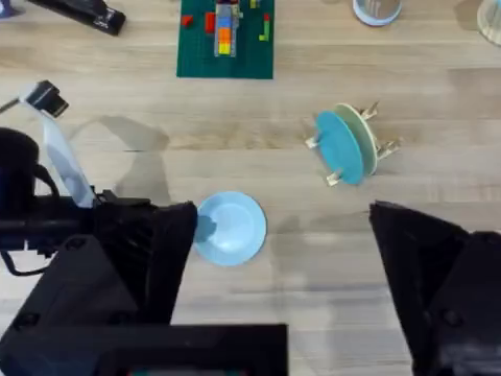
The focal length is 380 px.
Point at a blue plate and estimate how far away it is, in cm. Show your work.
Position in the image: (231, 230)
Opposite edges: (230, 192), (230, 265)
Size in the image = 265 − 192 = 73 px
True size ≈ 11.2 cm
Distance from the camera = focal length × true size ÷ size in the image = 380 × 11.2 ÷ 73 = 58.3 cm
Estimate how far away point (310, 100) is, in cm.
63.2
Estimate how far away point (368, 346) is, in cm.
57.3
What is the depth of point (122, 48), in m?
0.644
